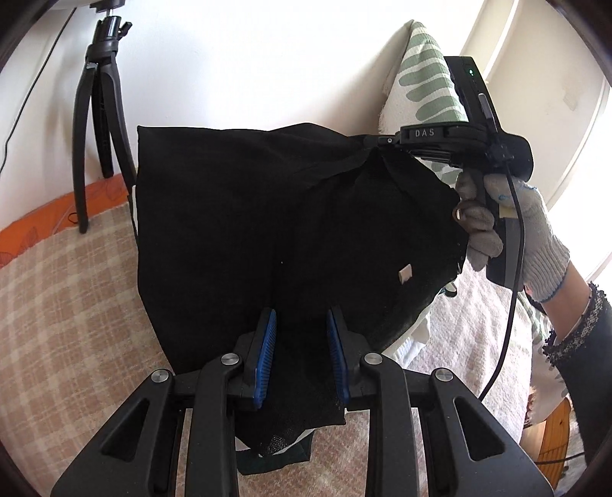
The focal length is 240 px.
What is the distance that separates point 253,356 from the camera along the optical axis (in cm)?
7.7

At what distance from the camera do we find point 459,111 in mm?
369

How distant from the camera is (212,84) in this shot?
0.772 feet

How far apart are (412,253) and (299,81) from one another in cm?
34.4

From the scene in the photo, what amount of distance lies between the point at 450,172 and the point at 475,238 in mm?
371

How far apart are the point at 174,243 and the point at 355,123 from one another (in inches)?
21.39

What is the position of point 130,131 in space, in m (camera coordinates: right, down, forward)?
(-0.212, -0.151, 0.203)

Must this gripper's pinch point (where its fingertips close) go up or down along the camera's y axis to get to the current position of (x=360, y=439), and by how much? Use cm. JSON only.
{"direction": "down", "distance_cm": 10.1}

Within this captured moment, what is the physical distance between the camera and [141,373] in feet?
0.372

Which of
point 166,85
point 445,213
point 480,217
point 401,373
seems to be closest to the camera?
point 401,373

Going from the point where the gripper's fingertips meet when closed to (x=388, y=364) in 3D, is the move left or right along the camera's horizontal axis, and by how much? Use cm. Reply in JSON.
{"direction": "right", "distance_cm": 2.9}

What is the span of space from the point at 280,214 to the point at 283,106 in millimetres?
303

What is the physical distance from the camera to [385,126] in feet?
1.566

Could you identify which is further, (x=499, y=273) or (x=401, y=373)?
(x=499, y=273)

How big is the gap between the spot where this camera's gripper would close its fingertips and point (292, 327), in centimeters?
1.0

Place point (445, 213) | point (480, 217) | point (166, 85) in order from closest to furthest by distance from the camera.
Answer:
point (480, 217) < point (445, 213) < point (166, 85)

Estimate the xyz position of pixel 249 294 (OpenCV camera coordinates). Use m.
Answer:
(-0.028, 0.022, 0.123)

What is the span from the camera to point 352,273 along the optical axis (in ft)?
0.470

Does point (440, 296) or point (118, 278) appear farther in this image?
point (440, 296)

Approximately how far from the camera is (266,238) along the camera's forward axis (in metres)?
0.138

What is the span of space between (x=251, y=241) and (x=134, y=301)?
0.107 metres

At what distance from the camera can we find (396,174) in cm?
17.6

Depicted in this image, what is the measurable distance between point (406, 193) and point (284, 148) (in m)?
0.105

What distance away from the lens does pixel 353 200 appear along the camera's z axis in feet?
0.544

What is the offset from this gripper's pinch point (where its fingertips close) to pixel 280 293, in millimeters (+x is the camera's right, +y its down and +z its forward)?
(-12, -12, 1)

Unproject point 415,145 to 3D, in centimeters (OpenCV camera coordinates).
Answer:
(8.7, -8.2, 15.0)

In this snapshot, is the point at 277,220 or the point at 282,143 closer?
the point at 277,220
